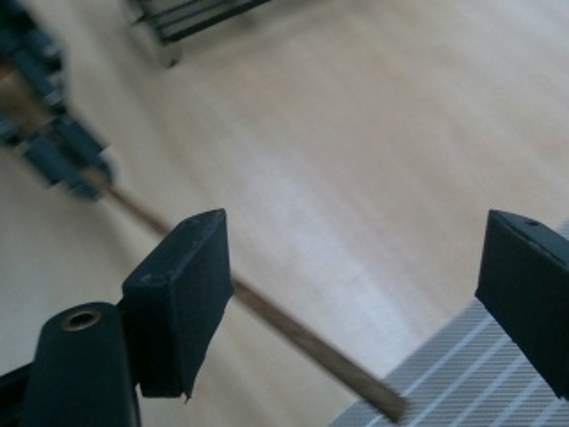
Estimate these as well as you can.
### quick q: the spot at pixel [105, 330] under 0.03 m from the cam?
no

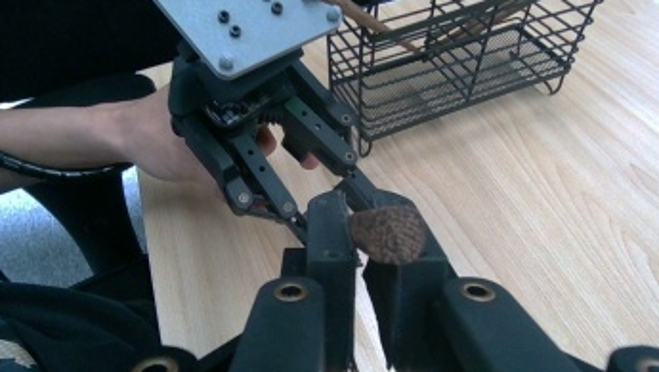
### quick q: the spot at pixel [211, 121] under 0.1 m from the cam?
no

